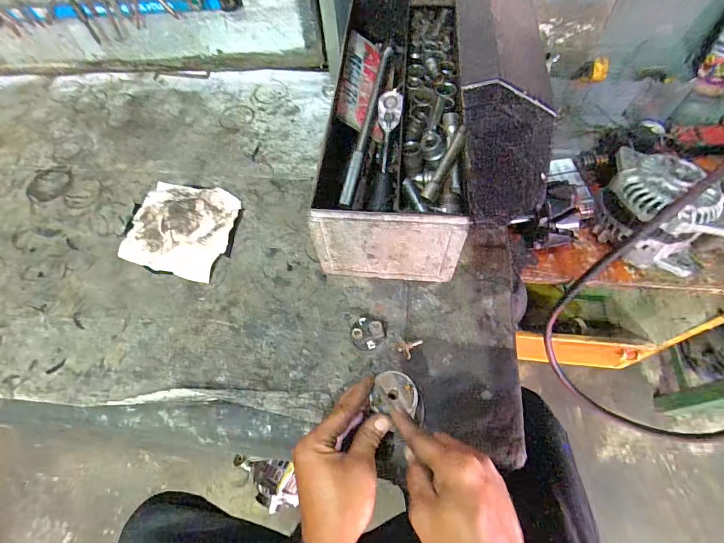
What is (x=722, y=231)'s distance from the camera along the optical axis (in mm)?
508

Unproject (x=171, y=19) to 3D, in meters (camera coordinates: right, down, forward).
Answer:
(-0.363, -0.481, 0.717)

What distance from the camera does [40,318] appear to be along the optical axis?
559 mm

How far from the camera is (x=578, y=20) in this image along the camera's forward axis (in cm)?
72.0

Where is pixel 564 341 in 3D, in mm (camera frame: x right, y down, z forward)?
(509, 175, 942)

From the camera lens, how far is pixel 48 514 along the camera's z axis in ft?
3.14

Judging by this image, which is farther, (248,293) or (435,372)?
(248,293)

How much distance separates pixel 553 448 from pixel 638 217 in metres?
0.34

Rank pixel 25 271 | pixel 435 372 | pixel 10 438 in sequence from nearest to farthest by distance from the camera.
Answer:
pixel 435 372 → pixel 25 271 → pixel 10 438

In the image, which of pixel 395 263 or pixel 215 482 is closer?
pixel 395 263

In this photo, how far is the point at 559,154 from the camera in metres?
0.74

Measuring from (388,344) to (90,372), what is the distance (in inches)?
16.24

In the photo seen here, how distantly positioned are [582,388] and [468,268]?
2.387 ft

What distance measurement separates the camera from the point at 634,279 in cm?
61.1

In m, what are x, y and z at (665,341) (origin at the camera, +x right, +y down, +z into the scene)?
(0.676, 0.156, 0.836)

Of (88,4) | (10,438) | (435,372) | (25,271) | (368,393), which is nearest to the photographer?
(368,393)

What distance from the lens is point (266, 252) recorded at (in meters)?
0.59

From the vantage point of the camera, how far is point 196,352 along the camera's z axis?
518mm

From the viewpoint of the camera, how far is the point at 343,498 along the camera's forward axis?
13.08 inches

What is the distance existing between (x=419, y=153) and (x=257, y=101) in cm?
43.2

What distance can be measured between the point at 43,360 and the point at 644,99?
3.680ft

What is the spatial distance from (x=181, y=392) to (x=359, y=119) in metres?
0.47

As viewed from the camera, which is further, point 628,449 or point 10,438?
point 10,438
